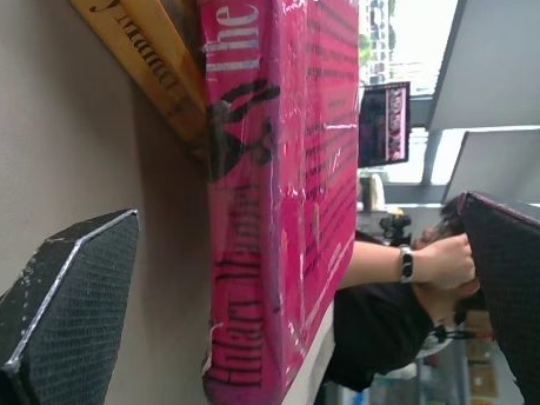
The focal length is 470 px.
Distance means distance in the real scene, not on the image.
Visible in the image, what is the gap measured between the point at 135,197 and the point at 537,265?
0.117 m

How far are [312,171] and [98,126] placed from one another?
7.9 centimetres

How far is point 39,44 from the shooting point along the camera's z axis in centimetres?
11.1

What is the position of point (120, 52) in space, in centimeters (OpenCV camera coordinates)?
(-4.3, -4.3, 13.0)

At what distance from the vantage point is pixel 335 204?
0.227 metres

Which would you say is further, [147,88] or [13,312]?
[147,88]

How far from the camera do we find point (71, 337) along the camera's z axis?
0.222ft

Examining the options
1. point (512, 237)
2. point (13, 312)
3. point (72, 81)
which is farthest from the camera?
point (72, 81)

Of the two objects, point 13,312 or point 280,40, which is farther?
point 280,40

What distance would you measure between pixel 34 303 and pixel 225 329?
0.295ft

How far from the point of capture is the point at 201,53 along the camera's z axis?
5.72 inches

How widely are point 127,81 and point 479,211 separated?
0.109 m

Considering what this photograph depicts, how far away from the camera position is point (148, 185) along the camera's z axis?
6.29 inches

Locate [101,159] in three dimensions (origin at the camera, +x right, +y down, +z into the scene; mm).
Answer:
(-49, -13, 134)

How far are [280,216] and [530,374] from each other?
0.079 meters

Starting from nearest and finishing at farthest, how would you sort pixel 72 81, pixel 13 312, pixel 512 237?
pixel 13 312 → pixel 512 237 → pixel 72 81

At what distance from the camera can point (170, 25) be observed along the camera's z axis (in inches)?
4.81

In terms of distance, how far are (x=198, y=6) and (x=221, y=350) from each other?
10.6 centimetres

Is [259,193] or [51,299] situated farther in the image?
[259,193]

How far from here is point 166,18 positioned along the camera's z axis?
0.394 feet

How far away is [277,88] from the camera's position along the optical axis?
13.2 cm

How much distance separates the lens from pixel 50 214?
11.6 cm

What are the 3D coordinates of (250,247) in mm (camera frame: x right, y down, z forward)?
(-6, 14, 141)
